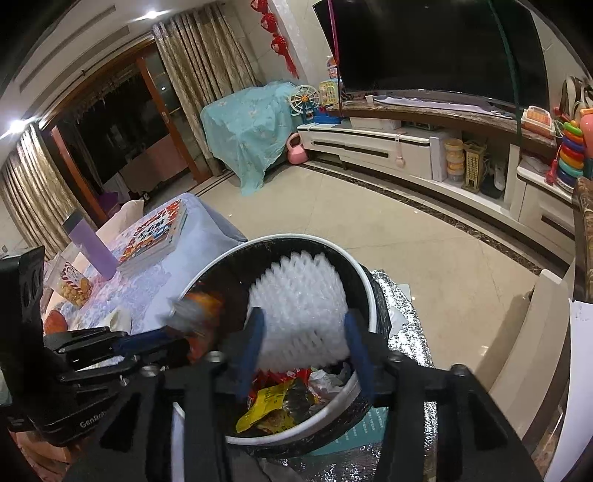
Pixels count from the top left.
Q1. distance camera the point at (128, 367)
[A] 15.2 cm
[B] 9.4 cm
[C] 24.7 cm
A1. [B]

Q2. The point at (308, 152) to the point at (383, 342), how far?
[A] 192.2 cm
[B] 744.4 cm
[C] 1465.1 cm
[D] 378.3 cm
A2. [A]

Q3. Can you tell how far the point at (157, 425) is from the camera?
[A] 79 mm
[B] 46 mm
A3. [B]

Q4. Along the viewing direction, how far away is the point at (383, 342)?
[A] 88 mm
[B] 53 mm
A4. [A]

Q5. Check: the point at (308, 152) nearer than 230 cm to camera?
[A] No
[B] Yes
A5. [B]

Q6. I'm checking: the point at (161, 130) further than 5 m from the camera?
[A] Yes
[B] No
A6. [B]

